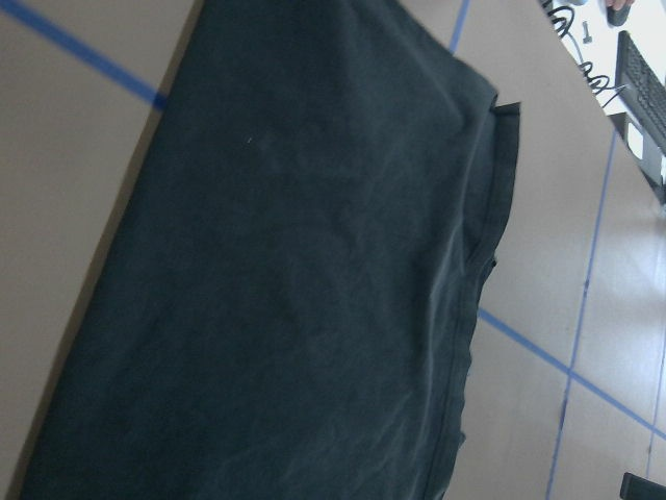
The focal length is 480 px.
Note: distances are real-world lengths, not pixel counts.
distance between the spot at pixel (110, 356) and the spot at pixel (225, 171):
12.7 centimeters
sensor-to-spot at pixel (464, 128) distance:
46.3 centimeters
camera proximity the spot at pixel (578, 123) vs the spot at pixel (478, 411):
the spot at pixel (478, 411)
direct distance the spot at pixel (464, 128)–the spot at pixel (427, 438):
29.0 centimeters
estimated depth of the spot at pixel (225, 171):
30.4 centimeters
depth to the spot at pixel (110, 356):
26.1 centimeters
